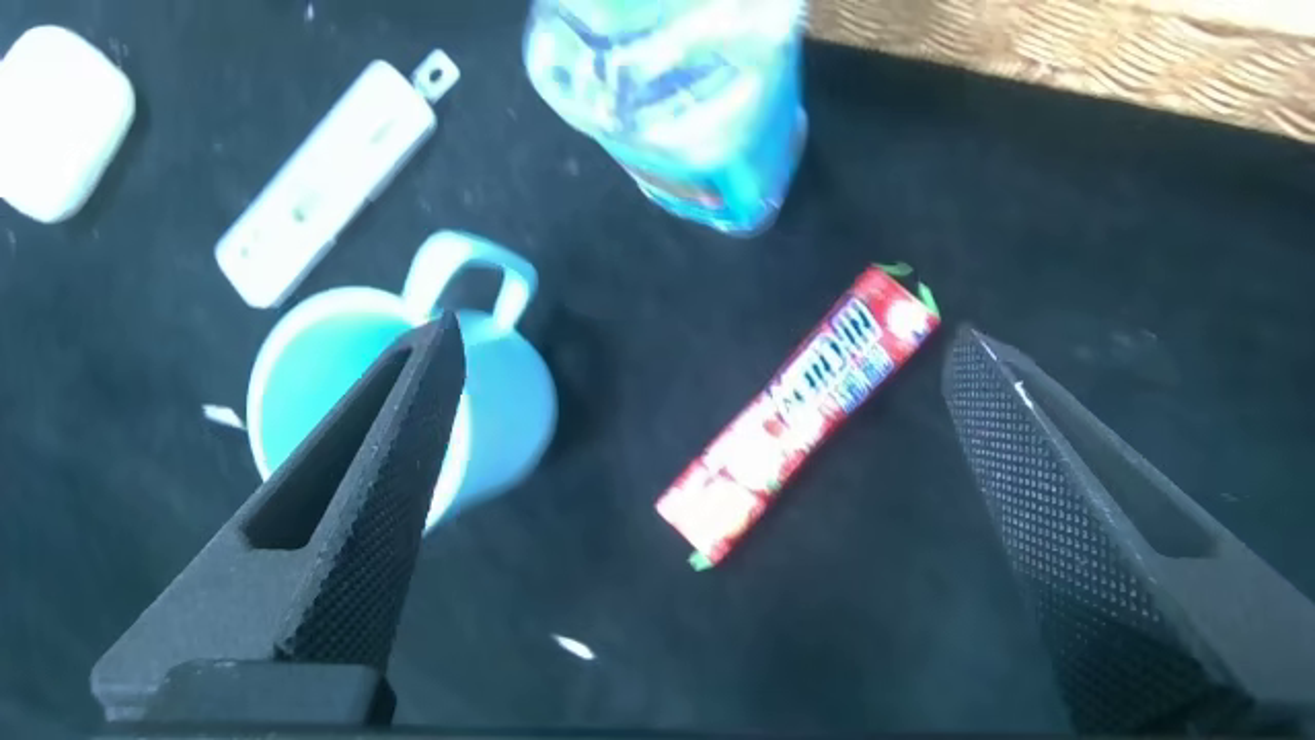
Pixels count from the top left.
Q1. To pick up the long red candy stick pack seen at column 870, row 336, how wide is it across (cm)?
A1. 2.8 centimetres

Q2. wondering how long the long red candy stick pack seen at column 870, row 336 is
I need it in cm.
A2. 12.5 centimetres

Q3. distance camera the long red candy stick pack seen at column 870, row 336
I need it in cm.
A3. 24.3 centimetres

